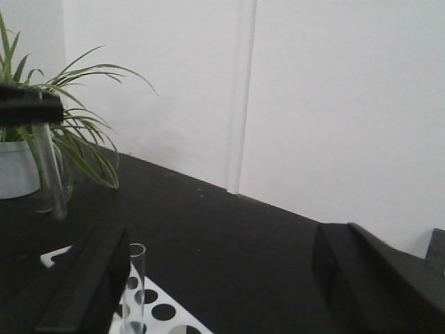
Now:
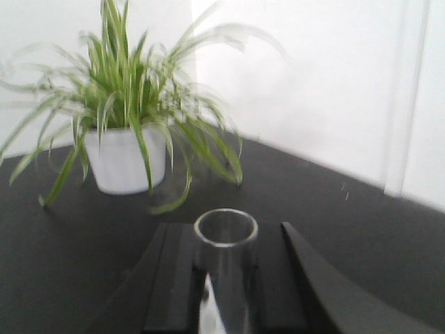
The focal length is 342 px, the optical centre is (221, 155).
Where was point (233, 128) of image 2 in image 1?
[110, 144]
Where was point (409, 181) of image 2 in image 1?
[242, 183]
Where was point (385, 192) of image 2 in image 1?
[228, 190]
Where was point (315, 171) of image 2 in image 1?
[178, 178]
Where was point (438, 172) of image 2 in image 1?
[259, 175]
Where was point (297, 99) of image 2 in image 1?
[165, 121]
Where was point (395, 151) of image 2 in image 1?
[233, 161]
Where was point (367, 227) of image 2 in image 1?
[214, 213]
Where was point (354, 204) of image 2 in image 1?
[206, 200]
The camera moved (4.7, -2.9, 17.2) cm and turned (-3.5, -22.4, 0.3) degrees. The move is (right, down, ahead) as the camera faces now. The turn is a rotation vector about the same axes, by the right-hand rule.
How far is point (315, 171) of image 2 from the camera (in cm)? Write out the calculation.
Same point in image 1: (178, 178)
Lens distortion: small
Without the rotation = (178, 178) rotated by (3.5, 22.4, -0.3) degrees = (314, 157)
Shift in y = 157 - 171 = -14 px
Pixels from centre = 157 - 155 = 2 px
Depth = (focal length · move down - pixels from centre · move ahead) / shift = (342 · (-2.9) - 2 · 17.2) / (-14) = (-991.8 - 34.4) / (-14) = -1026.2 / (-14) = 73.3 cm
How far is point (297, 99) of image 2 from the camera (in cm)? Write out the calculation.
Same point in image 1: (165, 121)
Lens distortion: small
Without the rotation = (165, 121) rotated by (3.5, 22.4, -0.3) degrees = (300, 99)
Shift in x = 300 - 297 = 3 px, too small to triangulate
Depth ≈ 79.5 cm
